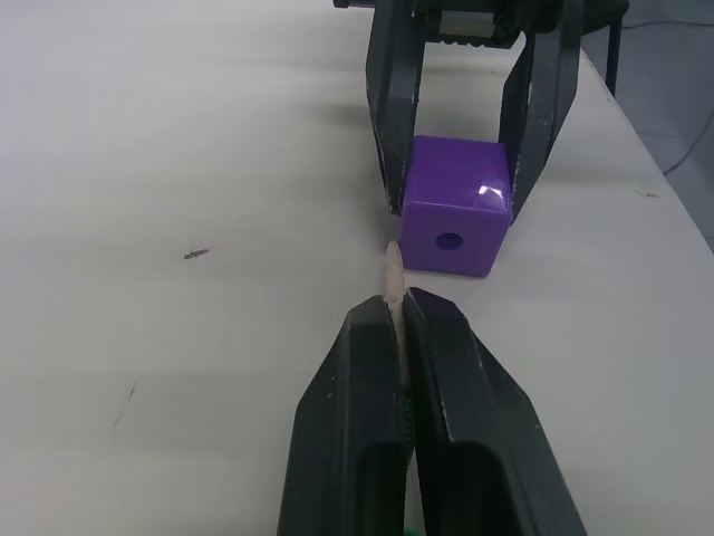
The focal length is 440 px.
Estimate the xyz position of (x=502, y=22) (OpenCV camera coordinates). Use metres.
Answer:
(0.044, -0.074, 0.132)

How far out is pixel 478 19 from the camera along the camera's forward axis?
5.17 inches

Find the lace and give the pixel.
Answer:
(391, 274)

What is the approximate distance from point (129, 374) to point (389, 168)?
8.8 centimetres

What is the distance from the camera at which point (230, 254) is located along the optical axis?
133 mm

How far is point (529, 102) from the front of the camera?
120 millimetres

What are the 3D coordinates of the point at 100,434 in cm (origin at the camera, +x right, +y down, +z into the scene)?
(-6.1, 4.0, 10.3)

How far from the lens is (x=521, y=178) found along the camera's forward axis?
0.395 ft

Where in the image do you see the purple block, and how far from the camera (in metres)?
(454,203), 0.114 metres

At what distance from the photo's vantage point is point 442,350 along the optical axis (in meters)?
0.070

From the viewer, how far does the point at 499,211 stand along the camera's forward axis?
0.370 feet

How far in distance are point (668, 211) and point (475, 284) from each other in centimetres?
7.3

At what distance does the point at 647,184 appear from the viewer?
14.9cm

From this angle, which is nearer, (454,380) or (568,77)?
(454,380)

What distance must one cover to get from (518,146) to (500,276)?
3.7 centimetres

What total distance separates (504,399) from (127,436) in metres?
0.087

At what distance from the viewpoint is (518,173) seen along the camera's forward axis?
120 mm

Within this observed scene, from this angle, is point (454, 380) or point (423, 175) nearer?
point (454, 380)
